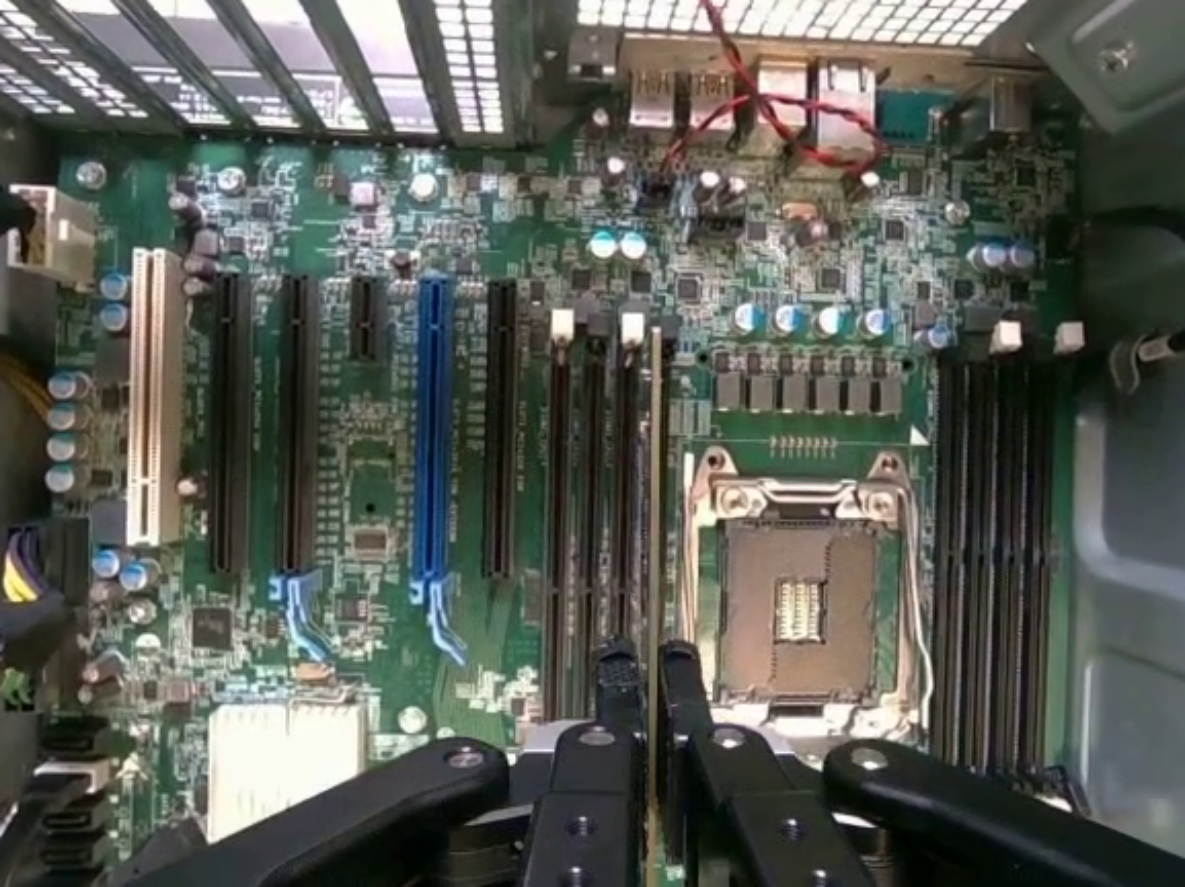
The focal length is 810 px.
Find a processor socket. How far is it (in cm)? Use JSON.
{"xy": [806, 602], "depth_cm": 25.6}
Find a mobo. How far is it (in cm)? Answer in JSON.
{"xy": [366, 479], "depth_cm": 25.0}
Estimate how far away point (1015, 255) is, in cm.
25.4
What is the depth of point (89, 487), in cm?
24.4
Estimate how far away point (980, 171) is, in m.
0.262
